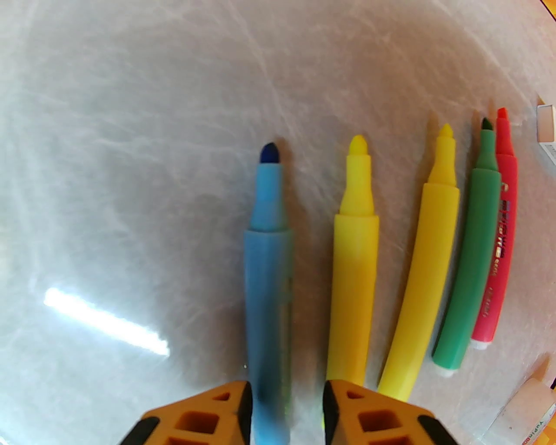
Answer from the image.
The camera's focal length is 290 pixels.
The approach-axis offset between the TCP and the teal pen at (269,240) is 1.4 cm.
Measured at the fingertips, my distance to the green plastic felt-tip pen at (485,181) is 11.2 cm.
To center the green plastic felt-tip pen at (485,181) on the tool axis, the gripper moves 8.4 cm right and 6.1 cm up.
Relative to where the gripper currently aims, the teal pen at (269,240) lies 0.5 cm left and 4.7 cm up.
